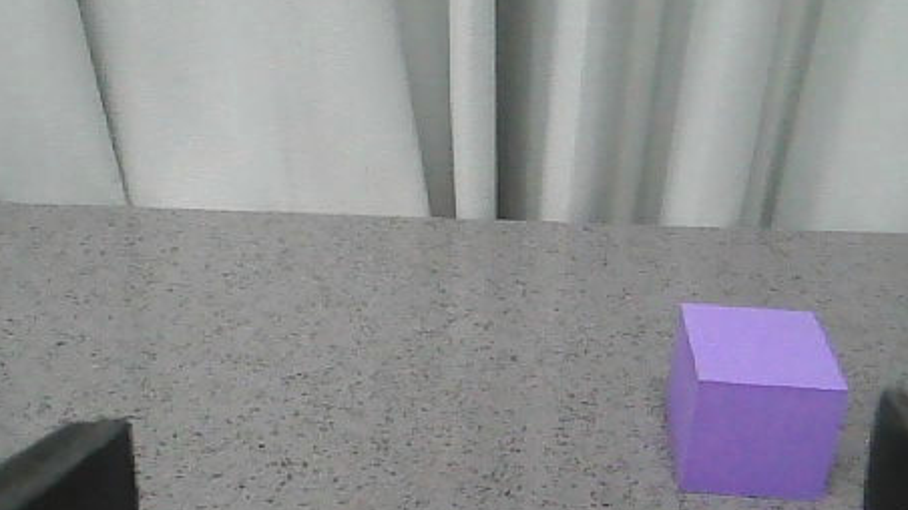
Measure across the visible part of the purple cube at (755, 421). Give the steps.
Real span ≈ 8.2 cm
Opposite edges: (750, 495), (763, 309)
Span in the image = √((763 − 750)² + (495 − 309)²) = 186 px
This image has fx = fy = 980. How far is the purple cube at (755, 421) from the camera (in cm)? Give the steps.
Distance = focal length × real span / span in the image = 980 × 8.2 / 186 = 43.2 cm
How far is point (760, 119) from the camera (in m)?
0.641
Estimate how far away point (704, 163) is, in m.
0.642
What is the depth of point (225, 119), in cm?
62.3
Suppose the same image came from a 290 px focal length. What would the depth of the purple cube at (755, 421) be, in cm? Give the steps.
Distance = focal length × real span / span in the image = 290 × 8.2 / 186 = 12.8 cm
